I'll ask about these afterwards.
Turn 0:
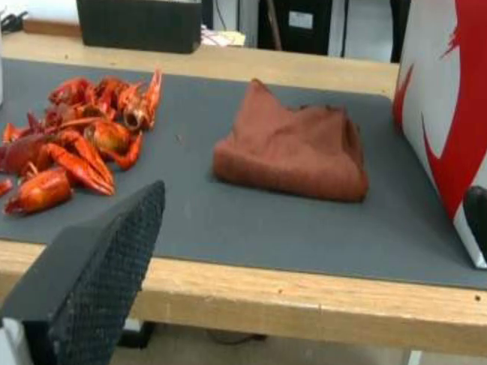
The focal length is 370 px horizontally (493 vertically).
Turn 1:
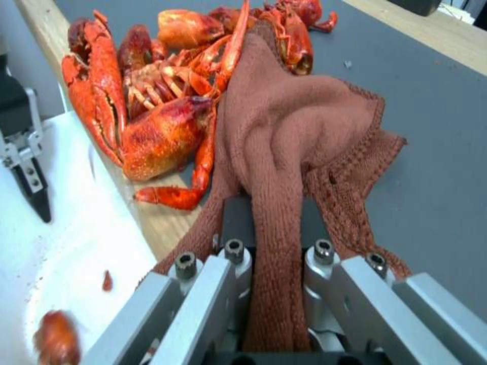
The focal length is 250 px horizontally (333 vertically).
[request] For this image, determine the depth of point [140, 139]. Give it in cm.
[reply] 15.1 cm
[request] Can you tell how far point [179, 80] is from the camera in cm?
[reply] 17.6 cm
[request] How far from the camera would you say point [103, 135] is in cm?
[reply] 15.8 cm
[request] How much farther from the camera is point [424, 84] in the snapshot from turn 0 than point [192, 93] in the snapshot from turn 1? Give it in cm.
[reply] 17.7 cm
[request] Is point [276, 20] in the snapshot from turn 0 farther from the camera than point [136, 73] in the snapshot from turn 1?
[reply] yes
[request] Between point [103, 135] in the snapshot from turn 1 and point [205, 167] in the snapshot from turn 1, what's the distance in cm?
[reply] 6.8 cm
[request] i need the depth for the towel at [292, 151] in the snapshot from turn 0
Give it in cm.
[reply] 37.1 cm
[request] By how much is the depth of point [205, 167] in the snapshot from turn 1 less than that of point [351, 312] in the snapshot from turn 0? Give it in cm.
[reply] 7.9 cm
